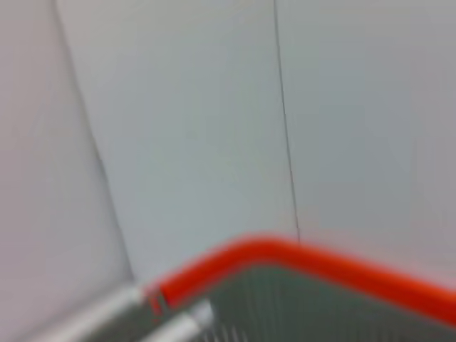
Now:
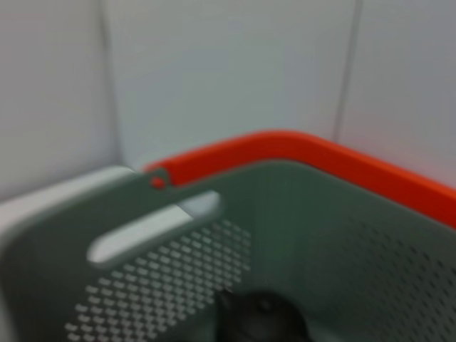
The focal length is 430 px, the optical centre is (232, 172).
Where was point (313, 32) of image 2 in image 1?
[266, 170]
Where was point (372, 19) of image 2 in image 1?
[303, 158]
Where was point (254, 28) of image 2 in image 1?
[224, 170]
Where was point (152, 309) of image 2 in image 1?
out of view
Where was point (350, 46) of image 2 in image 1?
[294, 178]
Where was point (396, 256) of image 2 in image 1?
out of view
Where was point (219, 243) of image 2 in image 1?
out of view
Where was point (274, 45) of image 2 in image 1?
[241, 181]
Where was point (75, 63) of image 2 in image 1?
[90, 214]
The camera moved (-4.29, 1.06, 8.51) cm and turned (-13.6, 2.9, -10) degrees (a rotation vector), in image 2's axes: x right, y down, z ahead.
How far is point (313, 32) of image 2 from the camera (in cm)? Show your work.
In image 1: (266, 170)
Lens distortion: small
Corrected for the turn = (266, 170) rotated by (13.6, -2.9, 10) degrees = (254, 71)
Disparity in x = 254 − 313 = -59 px
Pixels from centre = 254 − 232 = 22 px
Depth = (focal length × move right − pixels from centre × move ahead) ÷ disparity = (430 × (-4.29) − 22 × 8.51) ÷ (-59) = (-1844.7 − 187.22) ÷ (-59) = -2031.92 ÷ (-59) = 34.4 cm
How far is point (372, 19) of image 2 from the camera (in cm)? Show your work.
In image 1: (303, 158)
Lens distortion: small
Corrected for the turn = (303, 158) rotated by (13.6, -2.9, 10) degrees = (293, 65)
Disparity in x = 293 − 372 = -79 px
Pixels from centre = 293 − 232 = 61 px
Depth = (focal length × move right − pixels from centre × move ahead) ÷ disparity = (430 × (-4.29) − 61 × 8.51) ÷ (-79) = (-1844.7 − 519.11) ÷ (-79) = -2363.81 ÷ (-79) = 29.9 cm
